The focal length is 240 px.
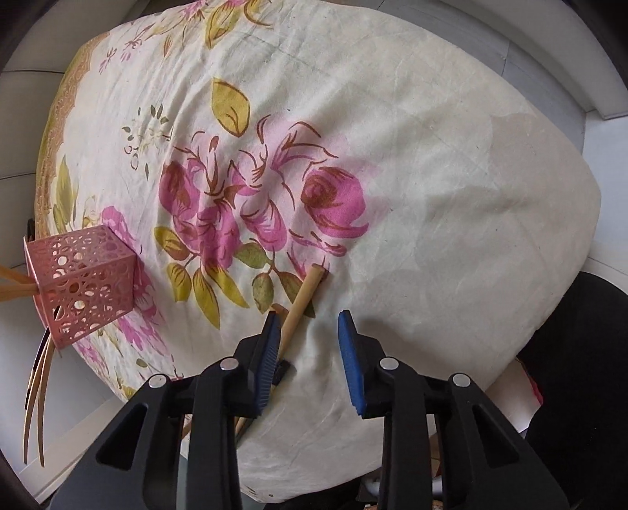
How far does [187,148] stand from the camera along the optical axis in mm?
133

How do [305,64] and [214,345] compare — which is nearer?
[305,64]

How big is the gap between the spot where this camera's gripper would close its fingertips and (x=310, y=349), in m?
0.024

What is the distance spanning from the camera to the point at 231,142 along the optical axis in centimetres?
12.4

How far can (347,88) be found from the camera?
3.91 inches

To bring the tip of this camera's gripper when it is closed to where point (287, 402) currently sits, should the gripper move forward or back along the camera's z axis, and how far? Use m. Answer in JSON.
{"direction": "forward", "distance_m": 0.033}

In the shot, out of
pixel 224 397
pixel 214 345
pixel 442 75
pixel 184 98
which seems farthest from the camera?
pixel 214 345

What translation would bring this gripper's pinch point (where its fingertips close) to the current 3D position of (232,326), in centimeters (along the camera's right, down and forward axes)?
(-5.4, 1.0, 2.8)

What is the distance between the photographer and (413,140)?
0.099 meters

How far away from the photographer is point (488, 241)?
99 millimetres

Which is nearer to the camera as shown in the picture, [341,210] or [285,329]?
[341,210]

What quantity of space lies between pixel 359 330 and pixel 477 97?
5.73 inches

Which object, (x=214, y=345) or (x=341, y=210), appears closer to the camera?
(x=341, y=210)

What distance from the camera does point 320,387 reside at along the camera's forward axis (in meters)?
0.149

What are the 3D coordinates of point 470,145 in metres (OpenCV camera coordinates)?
(0.079, -0.056, 0.090)

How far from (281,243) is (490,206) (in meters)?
0.114

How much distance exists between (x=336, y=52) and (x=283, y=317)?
0.517 feet

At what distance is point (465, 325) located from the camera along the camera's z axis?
4.42 inches

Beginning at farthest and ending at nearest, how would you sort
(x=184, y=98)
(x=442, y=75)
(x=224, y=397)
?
1. (x=184, y=98)
2. (x=442, y=75)
3. (x=224, y=397)

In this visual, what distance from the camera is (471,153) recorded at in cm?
9.1

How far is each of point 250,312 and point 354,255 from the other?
0.247 ft

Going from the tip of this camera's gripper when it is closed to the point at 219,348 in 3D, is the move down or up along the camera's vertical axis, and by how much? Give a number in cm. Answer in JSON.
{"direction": "down", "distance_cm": 3.2}

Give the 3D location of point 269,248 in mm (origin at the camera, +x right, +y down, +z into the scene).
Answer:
(-23, -6, 134)

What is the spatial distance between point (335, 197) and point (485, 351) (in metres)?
0.129

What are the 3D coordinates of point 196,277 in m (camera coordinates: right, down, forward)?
(-0.079, 0.013, 0.156)

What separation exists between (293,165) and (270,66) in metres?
0.066

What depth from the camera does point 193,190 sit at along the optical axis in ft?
0.458
